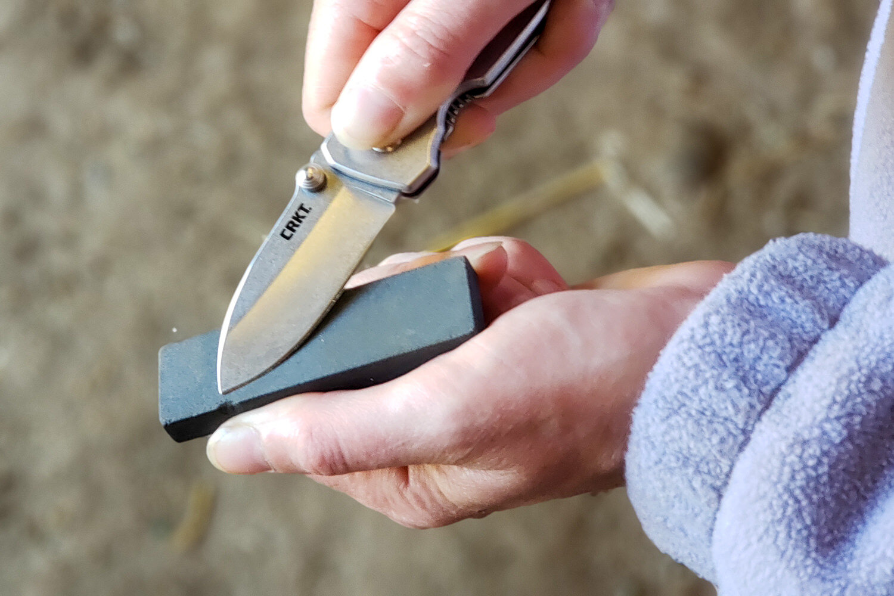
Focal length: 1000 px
the sharpening stone at [332, 349] longest dimension:
7.4 centimeters.
the metal blade at [298, 275] maximum length:
5.5 centimeters.
the metal blade at [298, 275] physical width:
2.0 centimeters.
the sharpening stone at [332, 349] measured width:
2.0 centimeters.
the sharpening stone at [332, 349] distance from the metal blade at [298, 275]:
1.8 centimeters.
